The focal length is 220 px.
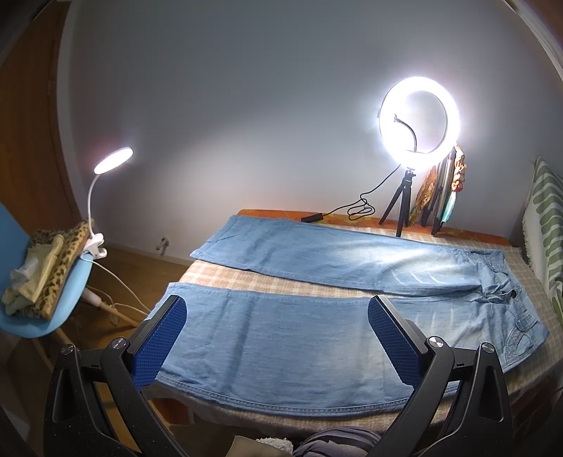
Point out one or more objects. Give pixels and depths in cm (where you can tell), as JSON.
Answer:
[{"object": "checked bed cover", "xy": [218, 277], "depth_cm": 46.1}, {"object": "blue chair", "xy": [64, 304]}, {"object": "clip lamp", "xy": [112, 160], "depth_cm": 33.0}]

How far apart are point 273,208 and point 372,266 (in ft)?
1.40

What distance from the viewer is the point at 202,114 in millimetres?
640

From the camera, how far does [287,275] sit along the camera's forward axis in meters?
0.46

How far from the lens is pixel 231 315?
14.25 inches

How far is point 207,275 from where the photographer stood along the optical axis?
1.543 feet

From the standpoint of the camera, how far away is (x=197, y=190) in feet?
2.63

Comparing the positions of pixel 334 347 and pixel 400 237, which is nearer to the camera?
pixel 334 347

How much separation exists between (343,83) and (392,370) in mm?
691

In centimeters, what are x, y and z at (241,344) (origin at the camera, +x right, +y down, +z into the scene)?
(-6.1, 18.0, 30.9)

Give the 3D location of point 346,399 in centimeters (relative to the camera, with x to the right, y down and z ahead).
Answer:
(9.1, 22.9, 22.0)

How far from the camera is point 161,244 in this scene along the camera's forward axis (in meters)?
1.01

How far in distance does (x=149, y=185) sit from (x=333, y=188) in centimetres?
78.6

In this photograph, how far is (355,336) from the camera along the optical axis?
0.31 m

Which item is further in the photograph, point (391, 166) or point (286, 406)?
point (391, 166)

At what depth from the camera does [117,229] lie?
1.07 m

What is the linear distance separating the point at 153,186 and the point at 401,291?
0.99 metres
